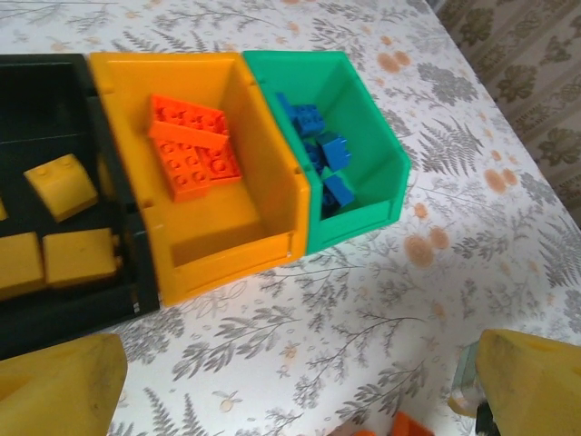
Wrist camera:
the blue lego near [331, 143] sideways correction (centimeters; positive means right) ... 3
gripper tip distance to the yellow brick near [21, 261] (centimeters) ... 21
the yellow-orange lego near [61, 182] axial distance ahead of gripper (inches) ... 6
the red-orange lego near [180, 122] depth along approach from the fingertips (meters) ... 0.23
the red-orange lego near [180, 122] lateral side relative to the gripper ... left
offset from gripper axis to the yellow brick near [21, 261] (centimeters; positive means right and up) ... [-17, -5]
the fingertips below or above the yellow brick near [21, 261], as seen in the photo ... below
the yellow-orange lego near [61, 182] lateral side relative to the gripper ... left
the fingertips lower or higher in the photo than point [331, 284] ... lower
